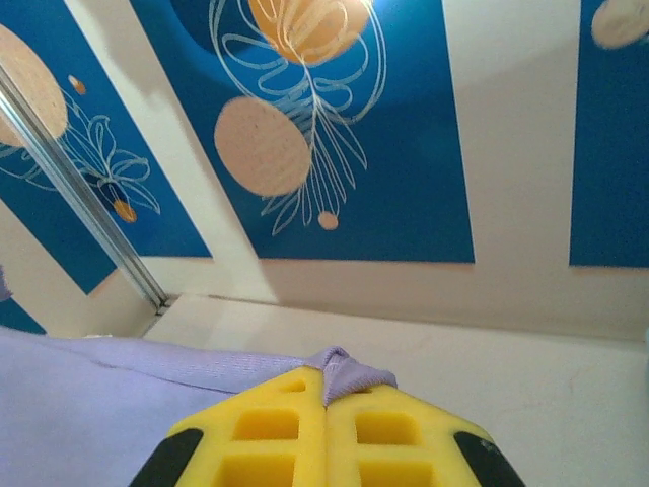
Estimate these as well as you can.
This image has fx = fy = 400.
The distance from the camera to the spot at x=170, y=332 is 0.915 meters.
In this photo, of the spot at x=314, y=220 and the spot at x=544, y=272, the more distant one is the spot at x=314, y=220.
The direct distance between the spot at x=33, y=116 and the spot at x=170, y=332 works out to 0.528 meters.
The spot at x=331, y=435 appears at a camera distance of 0.062 meters.
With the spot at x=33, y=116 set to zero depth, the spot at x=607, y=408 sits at -0.283 meters.
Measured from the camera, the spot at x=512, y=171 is 0.497 meters away.
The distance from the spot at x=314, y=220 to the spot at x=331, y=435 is 0.623 meters.
